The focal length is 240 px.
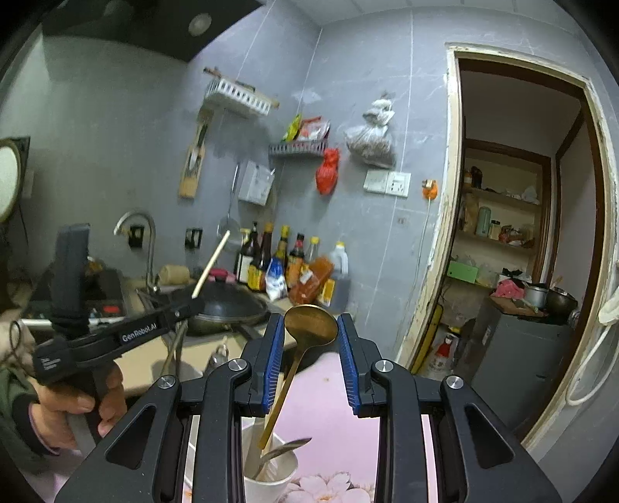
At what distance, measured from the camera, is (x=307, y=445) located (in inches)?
10.41

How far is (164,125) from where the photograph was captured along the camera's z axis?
0.622m

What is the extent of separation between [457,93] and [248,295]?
1.055m

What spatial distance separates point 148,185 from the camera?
2.143ft

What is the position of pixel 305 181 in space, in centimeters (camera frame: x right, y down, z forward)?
(-0.7, -34.2, 101.8)

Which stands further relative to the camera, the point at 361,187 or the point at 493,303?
the point at 493,303

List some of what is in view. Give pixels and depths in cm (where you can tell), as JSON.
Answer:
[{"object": "black lidded wok", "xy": [228, 305], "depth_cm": 60.8}, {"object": "silver metal spoon", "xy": [281, 451], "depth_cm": 13.1}, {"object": "pink flowered cloth", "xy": [332, 425], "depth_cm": 31.0}, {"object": "white plastic utensil cup", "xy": [272, 476]}, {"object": "brass-coloured metal spoon", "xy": [310, 328], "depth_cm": 11.5}]

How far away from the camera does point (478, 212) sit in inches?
62.53

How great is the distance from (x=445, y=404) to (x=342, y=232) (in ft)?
2.850

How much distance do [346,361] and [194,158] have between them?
0.887 meters

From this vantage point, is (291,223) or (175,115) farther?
(291,223)

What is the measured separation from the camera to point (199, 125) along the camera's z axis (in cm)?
72.4

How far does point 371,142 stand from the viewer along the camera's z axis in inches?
28.82

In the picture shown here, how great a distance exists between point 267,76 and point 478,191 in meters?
1.768

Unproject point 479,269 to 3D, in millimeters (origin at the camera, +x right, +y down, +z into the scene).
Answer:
(1423, 93, 1594)

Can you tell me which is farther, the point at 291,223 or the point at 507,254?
the point at 507,254

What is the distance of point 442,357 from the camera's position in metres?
1.386

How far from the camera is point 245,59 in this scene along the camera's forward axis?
0.745 metres
